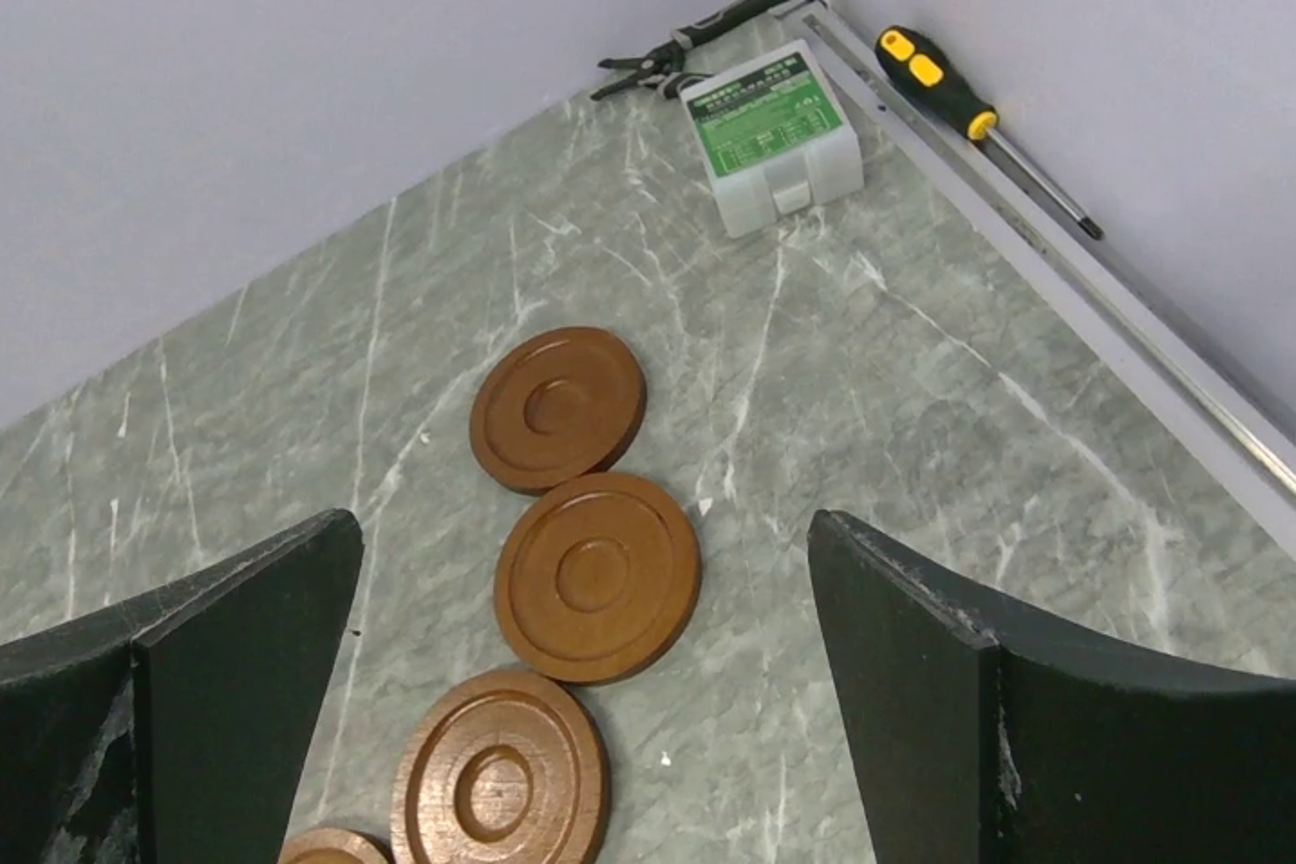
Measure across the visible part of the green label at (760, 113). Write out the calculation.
Physical size ≈ 7.5 cm
Endpoints: (702, 140), (821, 87)
Size in pixels = sqrt((821 - 702)^2 + (140 - 87)^2) = 130 px
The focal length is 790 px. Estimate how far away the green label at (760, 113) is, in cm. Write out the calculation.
Depth = focal length * physical size / size in pixels = 790 * 7.5 / 130 = 45.6 cm
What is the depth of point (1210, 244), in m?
0.34
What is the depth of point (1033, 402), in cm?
36.3
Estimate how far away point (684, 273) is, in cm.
48.4
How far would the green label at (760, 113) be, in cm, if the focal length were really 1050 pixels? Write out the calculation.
Depth = focal length * physical size / size in pixels = 1050 * 7.5 / 130 = 60.6 cm
